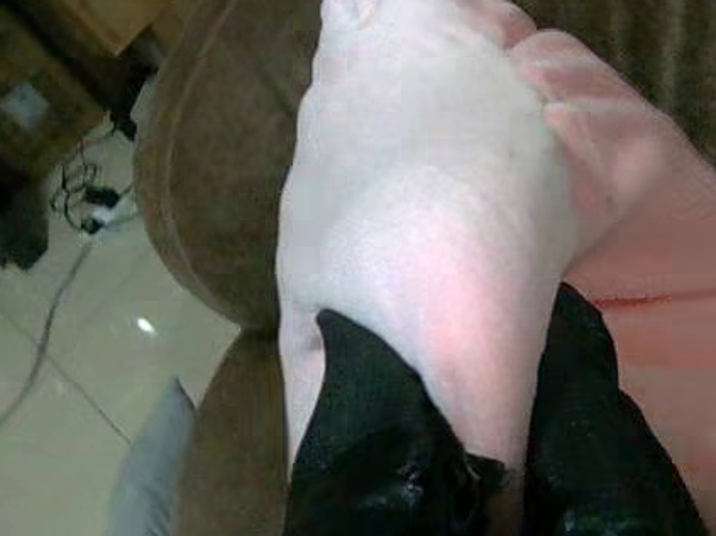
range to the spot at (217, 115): 21.5 in.
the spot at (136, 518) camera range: 26.9 in.
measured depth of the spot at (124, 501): 27.9 in.
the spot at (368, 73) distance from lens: 5.3 in.
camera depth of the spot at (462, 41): 5.0 in.
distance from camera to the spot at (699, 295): 4.7 in.
